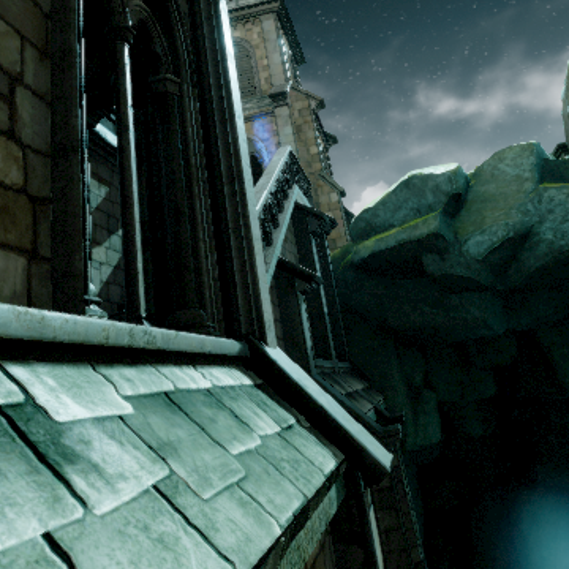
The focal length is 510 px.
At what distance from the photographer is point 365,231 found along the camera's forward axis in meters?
16.1

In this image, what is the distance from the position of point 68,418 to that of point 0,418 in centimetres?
31

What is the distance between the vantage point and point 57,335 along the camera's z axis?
262 centimetres

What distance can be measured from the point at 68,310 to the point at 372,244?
1338 cm

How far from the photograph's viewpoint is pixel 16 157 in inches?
113

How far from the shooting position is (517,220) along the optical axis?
1294 centimetres

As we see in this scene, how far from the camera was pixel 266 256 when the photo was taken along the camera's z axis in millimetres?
10367

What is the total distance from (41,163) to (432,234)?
12164mm

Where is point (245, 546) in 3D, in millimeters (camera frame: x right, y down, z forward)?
(-133, 1067, 2408)

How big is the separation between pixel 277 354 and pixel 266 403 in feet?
3.09

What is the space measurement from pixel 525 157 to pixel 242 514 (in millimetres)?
13724

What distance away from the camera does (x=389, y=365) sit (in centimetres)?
1689

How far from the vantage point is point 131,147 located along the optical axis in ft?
14.1

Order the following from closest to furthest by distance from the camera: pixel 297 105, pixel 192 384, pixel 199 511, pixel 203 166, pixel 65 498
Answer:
pixel 65 498 → pixel 199 511 → pixel 192 384 → pixel 203 166 → pixel 297 105

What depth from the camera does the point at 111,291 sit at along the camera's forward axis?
9791 mm

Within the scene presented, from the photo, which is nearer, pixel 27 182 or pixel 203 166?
pixel 27 182

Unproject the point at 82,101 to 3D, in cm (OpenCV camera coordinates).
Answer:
(-129, -121, 339)

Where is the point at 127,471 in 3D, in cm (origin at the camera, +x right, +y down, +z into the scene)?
(-59, 71, 229)

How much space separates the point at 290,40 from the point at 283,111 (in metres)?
7.11

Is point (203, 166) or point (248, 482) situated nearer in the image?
point (248, 482)

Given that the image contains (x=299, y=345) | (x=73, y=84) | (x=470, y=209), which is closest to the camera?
(x=73, y=84)

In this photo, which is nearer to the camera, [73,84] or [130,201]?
[73,84]

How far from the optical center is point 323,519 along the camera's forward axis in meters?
3.91
